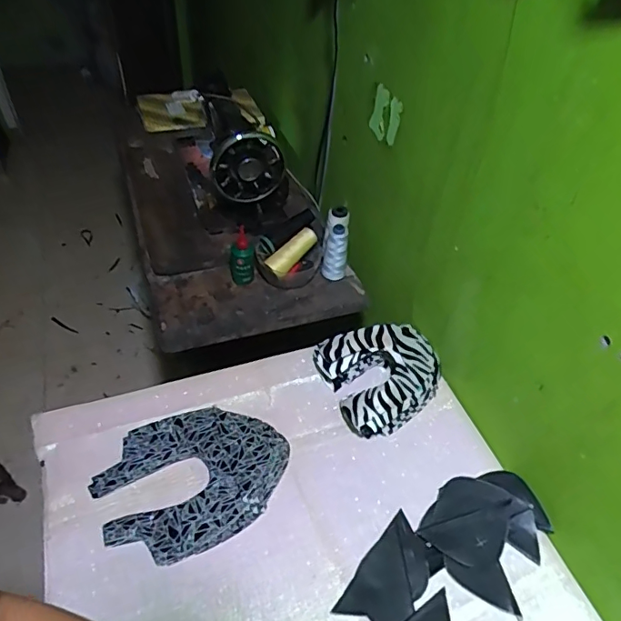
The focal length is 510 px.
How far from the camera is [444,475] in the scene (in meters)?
0.713

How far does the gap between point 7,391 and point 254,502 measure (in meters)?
1.410

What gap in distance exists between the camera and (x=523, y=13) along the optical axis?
0.551 m

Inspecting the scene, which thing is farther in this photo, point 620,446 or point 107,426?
point 107,426

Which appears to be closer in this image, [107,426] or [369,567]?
[369,567]

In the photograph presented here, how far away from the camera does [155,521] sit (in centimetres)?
64.6

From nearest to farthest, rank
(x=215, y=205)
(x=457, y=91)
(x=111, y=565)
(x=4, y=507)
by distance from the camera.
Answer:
(x=111, y=565) → (x=457, y=91) → (x=215, y=205) → (x=4, y=507)

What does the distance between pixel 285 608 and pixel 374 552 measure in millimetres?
127

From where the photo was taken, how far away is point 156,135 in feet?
4.506

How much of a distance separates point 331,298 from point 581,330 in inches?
19.67

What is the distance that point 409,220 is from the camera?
89.2cm

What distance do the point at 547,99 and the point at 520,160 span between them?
0.076 meters

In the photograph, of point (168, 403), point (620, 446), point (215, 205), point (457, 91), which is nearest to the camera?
point (620, 446)

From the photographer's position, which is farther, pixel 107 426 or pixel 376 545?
pixel 107 426

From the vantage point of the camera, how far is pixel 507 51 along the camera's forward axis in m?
0.582

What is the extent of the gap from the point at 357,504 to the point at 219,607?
8.34 inches

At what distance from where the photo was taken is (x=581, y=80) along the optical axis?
50.2 cm

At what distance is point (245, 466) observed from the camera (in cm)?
68.2

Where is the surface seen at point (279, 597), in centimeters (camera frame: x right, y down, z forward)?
(-3.7, 34.1, 60.7)

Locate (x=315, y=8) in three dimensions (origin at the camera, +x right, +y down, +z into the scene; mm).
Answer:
(9, -623, 1058)

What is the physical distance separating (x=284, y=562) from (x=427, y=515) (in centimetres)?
19.7

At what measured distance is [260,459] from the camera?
0.687 metres

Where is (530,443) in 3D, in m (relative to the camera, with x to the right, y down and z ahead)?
(0.287, 0.173, 0.666)
